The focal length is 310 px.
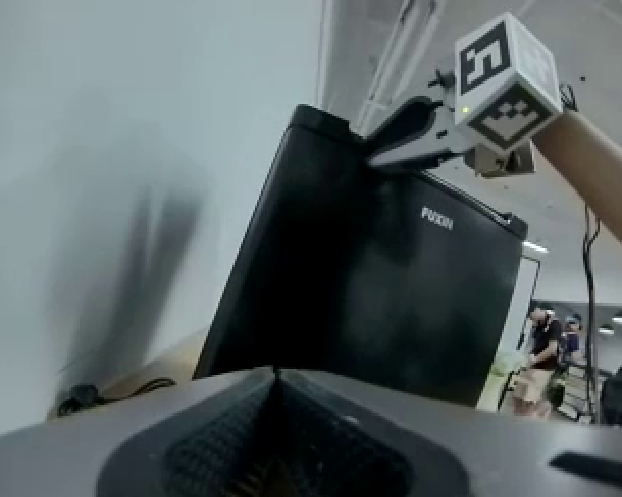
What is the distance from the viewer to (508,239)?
45.2 cm

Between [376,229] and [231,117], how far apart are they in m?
0.47

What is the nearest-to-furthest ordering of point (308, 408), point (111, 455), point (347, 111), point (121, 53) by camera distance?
point (111, 455)
point (308, 408)
point (121, 53)
point (347, 111)

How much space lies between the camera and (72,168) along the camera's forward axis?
25.9 cm

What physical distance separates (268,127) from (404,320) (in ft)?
2.78

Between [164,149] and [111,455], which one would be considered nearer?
[111,455]

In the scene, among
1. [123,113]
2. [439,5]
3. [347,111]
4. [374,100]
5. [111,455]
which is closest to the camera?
[111,455]

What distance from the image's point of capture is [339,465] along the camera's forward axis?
0.268 ft

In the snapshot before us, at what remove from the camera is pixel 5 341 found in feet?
0.73

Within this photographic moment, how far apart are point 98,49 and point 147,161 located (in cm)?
18.8

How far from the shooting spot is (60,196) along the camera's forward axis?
0.837 ft

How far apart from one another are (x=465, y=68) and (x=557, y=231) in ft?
23.62

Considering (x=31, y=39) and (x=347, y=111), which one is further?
(x=347, y=111)

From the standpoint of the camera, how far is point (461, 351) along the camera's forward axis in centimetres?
43.3

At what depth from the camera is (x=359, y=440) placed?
0.245ft

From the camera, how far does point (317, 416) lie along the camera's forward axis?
91 millimetres

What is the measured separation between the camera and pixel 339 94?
340.9 cm

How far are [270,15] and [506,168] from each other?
0.68 metres

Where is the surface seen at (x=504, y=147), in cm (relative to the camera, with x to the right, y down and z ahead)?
(17.1, -8.4, 24.2)

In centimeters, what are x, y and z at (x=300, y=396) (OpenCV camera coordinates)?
(-0.3, 5.0, 9.9)

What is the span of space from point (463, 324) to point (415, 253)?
13.8 centimetres

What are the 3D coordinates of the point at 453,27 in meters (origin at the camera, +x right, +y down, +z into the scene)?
(1.469, -2.132, 2.493)

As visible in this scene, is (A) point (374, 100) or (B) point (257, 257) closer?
(B) point (257, 257)
